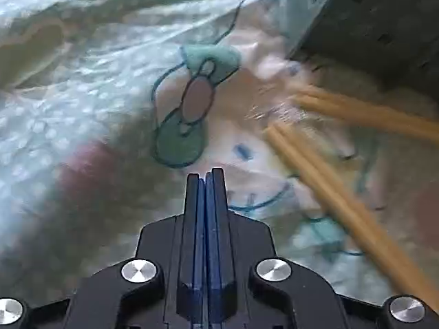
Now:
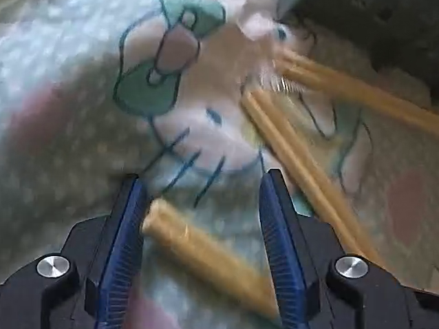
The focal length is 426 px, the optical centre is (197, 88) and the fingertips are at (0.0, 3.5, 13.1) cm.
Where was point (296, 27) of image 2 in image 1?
[306, 61]
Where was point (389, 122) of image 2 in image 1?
[405, 139]
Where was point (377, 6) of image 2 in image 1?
[376, 33]
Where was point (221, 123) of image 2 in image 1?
[250, 158]
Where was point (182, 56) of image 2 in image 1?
[203, 104]
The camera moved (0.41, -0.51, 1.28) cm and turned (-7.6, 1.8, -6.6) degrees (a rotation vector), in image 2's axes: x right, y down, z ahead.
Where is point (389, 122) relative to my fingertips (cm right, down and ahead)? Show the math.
Match in image 1: (405, 139)
Lens distortion: too large to triangulate
Estimated depth ≈ 17.5 cm
Right of the camera ≈ 8.5 cm
Down from the camera ≈ 1.5 cm
Offset = (right, down, depth) - fingertips = (8.5, 1.5, 17.5) - (0.0, 3.5, 13.1) = (8.5, -2.0, 4.4) cm
If I closed now, would that point be between the fingertips? no
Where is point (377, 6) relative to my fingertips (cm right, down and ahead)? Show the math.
Match in image 1: (376, 33)
Lens distortion: too large to triangulate
Estimated depth ≈ 15.7 cm
Right of the camera ≈ 7.2 cm
Down from the camera ≈ -3.3 cm
Offset = (right, down, depth) - fingertips = (7.2, -3.3, 15.7) - (0.0, 3.5, 13.1) = (7.2, -6.8, 2.6) cm
If I closed now, would that point be between the fingertips? no
